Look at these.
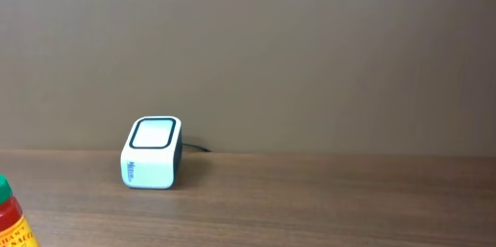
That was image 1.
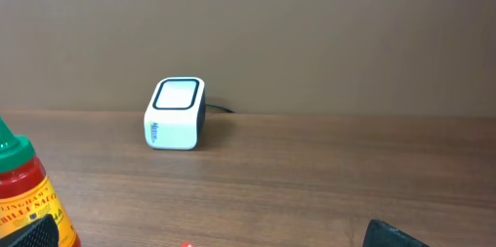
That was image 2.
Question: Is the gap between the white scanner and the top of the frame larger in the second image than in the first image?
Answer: No.

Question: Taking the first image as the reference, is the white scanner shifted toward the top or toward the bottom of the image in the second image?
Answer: Toward the top.

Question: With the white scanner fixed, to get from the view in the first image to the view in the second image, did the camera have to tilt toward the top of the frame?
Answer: No.

